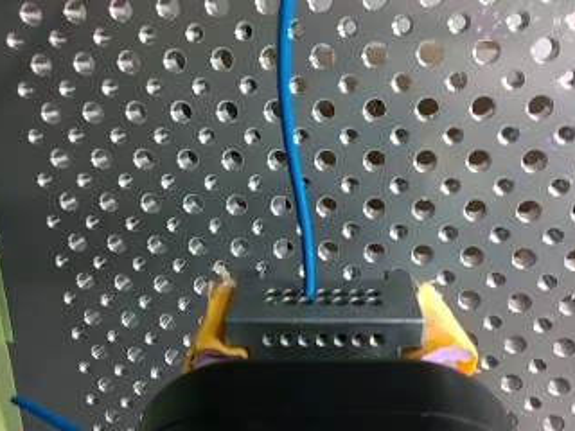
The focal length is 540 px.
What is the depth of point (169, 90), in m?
0.222
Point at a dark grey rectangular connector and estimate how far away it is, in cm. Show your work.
Pixel: (362, 320)
Edges: (226, 318), (420, 313)
Size in the image = sqrt((420 - 226)**2 + (318 - 313)**2) = 194 px
Actual size ~ 4.0 cm
Depth = focal length * actual size / size in the image = 540 * 4.0 / 194 = 11.1 cm
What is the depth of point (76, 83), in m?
0.228
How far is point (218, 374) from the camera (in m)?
0.079
